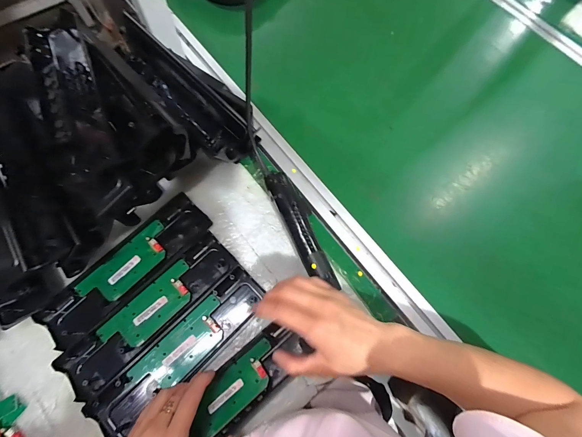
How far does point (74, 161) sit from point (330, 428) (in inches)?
14.71

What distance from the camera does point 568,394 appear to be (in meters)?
0.29

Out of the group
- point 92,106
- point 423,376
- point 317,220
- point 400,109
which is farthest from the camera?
point 400,109

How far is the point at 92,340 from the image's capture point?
38.5cm

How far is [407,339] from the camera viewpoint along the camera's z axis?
0.31 metres

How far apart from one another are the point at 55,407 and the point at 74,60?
433 millimetres

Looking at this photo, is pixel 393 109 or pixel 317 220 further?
pixel 393 109

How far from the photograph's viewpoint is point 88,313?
0.41m

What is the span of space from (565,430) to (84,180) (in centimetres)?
53.7

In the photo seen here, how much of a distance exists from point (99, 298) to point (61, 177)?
173 mm

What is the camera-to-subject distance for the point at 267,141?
0.51m

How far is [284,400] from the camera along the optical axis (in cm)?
37.6

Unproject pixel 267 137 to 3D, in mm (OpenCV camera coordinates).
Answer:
(-40, -139, 512)

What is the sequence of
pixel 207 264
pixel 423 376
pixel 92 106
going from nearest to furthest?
1. pixel 423 376
2. pixel 92 106
3. pixel 207 264

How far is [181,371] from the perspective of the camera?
14.90 inches

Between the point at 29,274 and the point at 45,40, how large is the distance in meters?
0.31

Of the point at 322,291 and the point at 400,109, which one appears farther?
the point at 400,109

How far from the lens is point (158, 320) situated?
0.40m

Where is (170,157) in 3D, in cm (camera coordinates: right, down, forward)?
(-15.8, -8.0, 38.9)

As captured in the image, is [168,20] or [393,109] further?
[393,109]

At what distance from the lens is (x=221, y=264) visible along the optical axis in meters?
0.43

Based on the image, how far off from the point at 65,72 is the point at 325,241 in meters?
0.41

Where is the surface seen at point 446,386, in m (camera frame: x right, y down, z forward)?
(0.153, 0.165, 0.293)
